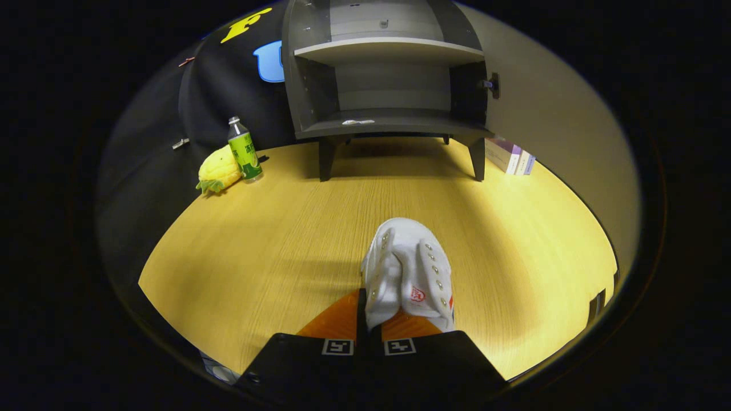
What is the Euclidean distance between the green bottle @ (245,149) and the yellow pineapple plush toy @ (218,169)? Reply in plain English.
Close to 0.109 meters.
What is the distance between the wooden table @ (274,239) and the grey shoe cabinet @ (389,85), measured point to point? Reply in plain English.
That's roughly 0.535 meters.
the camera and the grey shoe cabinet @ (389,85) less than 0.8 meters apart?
yes
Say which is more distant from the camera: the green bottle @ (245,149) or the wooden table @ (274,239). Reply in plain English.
The more distant is the green bottle.
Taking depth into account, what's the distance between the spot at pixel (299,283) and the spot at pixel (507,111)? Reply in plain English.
Estimated: 0.390 meters.
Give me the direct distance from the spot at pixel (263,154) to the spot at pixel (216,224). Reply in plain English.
That's roughly 0.422 meters.
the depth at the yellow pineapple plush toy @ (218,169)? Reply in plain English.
Somewhere near 0.358 meters.
